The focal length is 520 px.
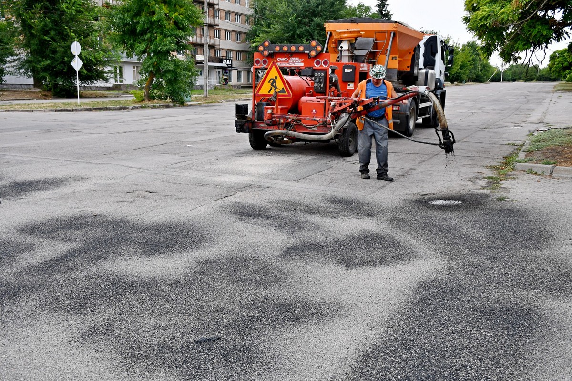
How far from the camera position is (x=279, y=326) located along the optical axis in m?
3.66

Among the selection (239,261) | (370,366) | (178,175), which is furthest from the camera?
(178,175)

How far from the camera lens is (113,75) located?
146ft

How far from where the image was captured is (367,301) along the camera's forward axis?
4090 millimetres

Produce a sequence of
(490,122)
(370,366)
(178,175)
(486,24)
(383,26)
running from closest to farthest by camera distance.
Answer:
1. (370,366)
2. (178,175)
3. (486,24)
4. (383,26)
5. (490,122)

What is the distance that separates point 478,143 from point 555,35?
3915mm

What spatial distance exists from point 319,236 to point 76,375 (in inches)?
126

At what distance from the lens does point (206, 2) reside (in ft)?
126

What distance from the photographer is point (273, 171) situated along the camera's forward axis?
9500mm

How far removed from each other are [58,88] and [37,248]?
32964 mm

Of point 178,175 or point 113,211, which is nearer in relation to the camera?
point 113,211

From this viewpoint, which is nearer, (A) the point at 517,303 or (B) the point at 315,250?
(A) the point at 517,303

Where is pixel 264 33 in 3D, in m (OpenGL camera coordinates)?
(-2.29, 16.61, -55.03)

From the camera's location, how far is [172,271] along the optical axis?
4.64 m

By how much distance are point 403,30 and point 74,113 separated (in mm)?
15626

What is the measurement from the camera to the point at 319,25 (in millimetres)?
46500

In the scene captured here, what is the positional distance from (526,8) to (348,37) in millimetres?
5464

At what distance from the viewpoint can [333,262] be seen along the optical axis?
4.96 m

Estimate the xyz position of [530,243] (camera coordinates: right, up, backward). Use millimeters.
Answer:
(2599, -560, -5535)

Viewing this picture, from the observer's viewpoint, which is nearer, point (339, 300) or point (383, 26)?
point (339, 300)

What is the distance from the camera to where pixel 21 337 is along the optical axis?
346cm

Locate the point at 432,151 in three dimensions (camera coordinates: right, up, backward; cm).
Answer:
(350, 93, -1248)

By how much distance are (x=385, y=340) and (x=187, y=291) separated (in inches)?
65.5
